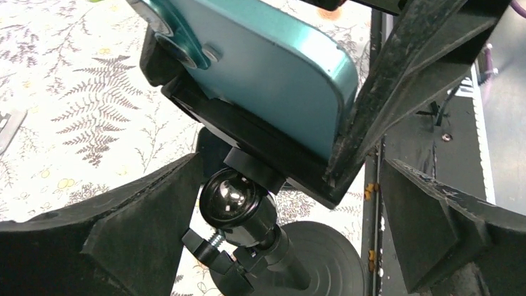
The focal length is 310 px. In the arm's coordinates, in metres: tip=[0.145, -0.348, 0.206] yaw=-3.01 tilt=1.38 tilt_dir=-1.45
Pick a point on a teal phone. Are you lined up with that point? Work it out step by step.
Teal phone: at (264, 63)
Going straight down, the gripper lands at: (285, 235)
Gap right in the image: about -0.010 m
Gap up in the image: about -0.009 m (measured in the arm's xy plane; from this camera angle, the point appears above the landing spot)
Image right, in the arm's axes = (cos(yaw), sin(yaw)) = (cos(-3.01), sin(-3.01)) = (-0.991, -0.131)
Image up, in the arm's axes = (-sin(yaw), cos(yaw)) = (0.131, -0.991)
Move = gap right * image right + gap up * image up = -0.010 * (-0.991, -0.131) + (-0.009) * (0.131, -0.991) = (0.009, 0.010) m
New position = tip + move = (0.145, -0.348) + (0.009, 0.010) = (0.154, -0.338) m
Distance to move = sqrt(0.009^2 + 0.010^2) = 0.013 m
Lined up (within 0.02 m)? 0.013 < 0.02, so yes
